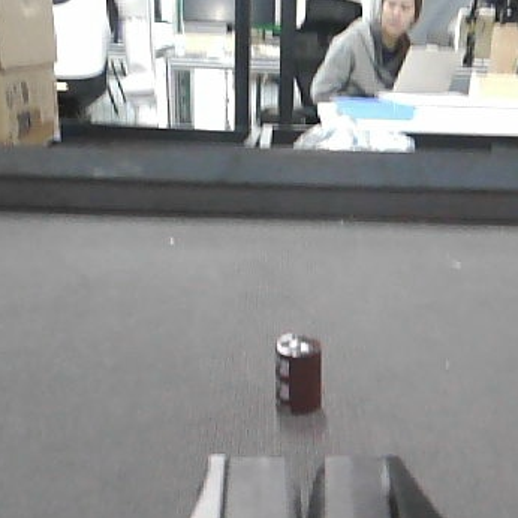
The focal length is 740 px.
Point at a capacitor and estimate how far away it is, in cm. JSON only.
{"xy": [298, 373], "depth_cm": 44.5}
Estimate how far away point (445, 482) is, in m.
0.398
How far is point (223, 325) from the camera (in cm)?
59.0
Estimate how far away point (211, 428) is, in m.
0.443
